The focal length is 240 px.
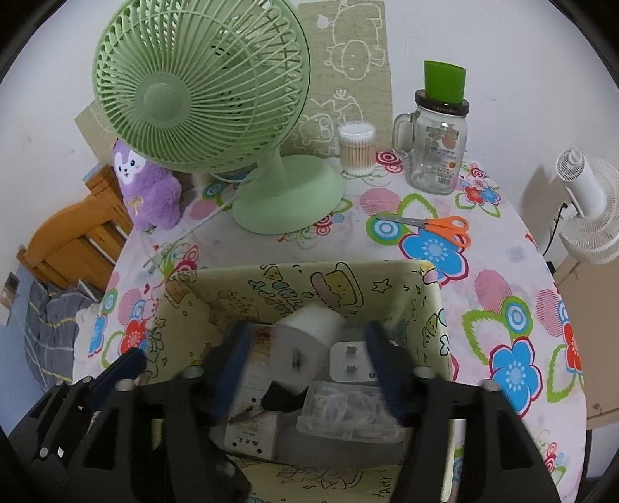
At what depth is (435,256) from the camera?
250 millimetres

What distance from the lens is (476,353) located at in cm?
17.4

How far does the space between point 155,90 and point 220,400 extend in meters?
0.20

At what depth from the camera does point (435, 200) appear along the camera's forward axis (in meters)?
0.30

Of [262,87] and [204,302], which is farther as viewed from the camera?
[204,302]

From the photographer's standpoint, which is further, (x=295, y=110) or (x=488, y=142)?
(x=488, y=142)

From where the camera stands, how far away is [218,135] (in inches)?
6.66

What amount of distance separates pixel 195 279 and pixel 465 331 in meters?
0.25

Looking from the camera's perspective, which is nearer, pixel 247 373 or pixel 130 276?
pixel 247 373

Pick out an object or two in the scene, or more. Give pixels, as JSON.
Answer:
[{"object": "floral table", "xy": [515, 310]}]

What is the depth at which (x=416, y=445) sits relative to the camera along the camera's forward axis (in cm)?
4.1

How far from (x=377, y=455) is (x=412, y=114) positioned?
0.38 meters

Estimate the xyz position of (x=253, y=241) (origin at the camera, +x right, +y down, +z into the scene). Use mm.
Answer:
(-75, -14, 315)

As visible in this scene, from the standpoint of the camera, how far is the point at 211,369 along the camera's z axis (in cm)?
7.5

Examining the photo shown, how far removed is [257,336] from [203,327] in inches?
1.99

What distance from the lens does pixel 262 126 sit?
17.5 centimetres

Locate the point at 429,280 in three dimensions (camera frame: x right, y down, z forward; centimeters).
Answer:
(7.4, 1.7, 13.4)

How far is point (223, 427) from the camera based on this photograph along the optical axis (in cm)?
16.3
